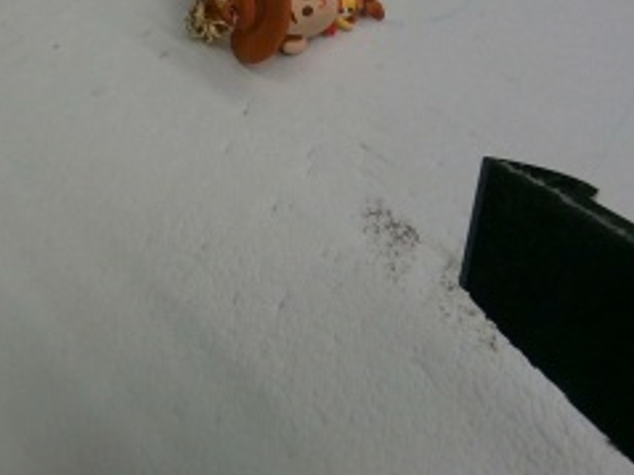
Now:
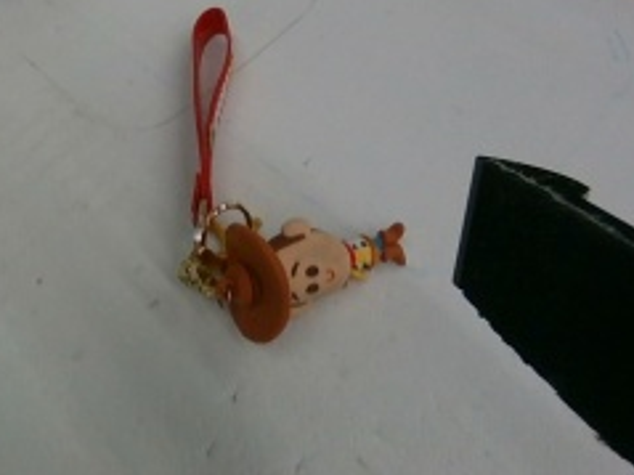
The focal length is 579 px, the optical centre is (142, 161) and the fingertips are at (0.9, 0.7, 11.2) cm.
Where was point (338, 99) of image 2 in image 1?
out of view
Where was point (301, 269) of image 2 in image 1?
out of view
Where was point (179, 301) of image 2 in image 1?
[186, 52]
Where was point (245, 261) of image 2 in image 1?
out of view
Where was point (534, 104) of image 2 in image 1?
out of view
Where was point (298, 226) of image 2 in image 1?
out of view
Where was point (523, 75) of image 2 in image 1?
out of view
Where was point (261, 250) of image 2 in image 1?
out of view
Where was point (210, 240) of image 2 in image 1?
out of view
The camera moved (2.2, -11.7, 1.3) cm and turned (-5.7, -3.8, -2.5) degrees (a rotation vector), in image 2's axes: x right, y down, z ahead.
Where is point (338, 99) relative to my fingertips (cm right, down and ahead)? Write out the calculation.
Same point in image 1: out of view, so can't triangulate
Depth ≈ 25.8 cm
Right of the camera = (x − centre x) × depth / focal length = (338 − 142) × 25.8 / 579 = 8.7 cm
Down from the camera = (y − centre y) × depth / focal length = (99 − 161) × 25.8 / 579 = -2.8 cm
From the fingertips = (right, down, depth) − fingertips = (8.7, -2.8, 25.8) − (0.9, 0.7, 11.2) = (7.8, -3.5, 14.6) cm
If I closed now, would that point be between the fingertips? no
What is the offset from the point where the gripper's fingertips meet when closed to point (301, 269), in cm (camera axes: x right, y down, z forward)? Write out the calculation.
Same point in image 1: out of view, so can't triangulate
Depth ≈ 19.1 cm
Right of the camera = (x − centre x) × depth / focal length = (301 − 142) × 19.1 / 579 = 5.2 cm
Down from the camera = (y − centre y) × depth / focal length = (269 − 161) × 19.1 / 579 = 3.6 cm
From the fingertips = (right, down, depth) − fingertips = (5.2, 3.6, 19.1) − (0.9, 0.7, 11.2) = (4.3, 2.9, 7.9) cm
If I closed now, would that point be between the fingertips? no
